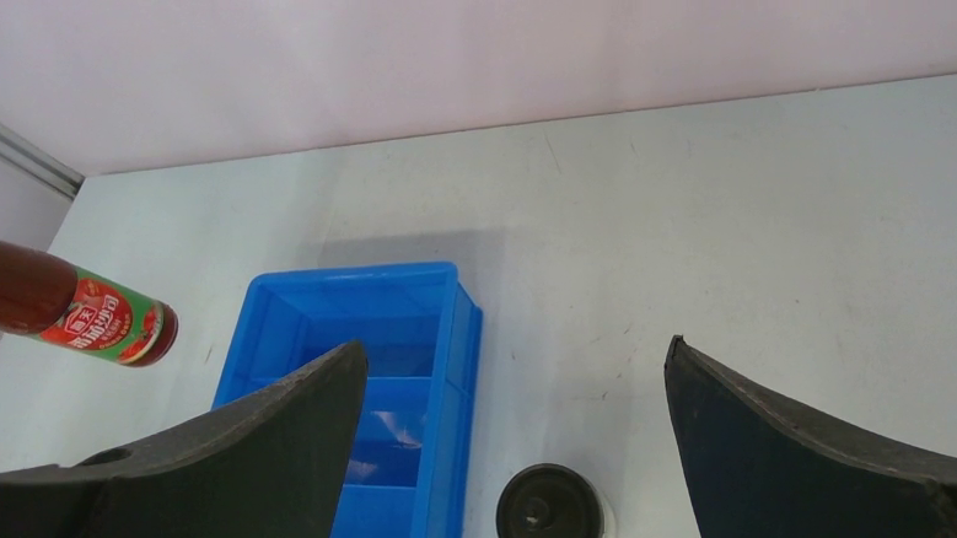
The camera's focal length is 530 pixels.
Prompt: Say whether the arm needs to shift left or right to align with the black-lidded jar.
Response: right

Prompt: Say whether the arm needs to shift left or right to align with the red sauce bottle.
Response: left

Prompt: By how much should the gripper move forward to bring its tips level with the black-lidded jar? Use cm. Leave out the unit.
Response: 0.7

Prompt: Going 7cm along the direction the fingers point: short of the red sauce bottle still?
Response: Yep.

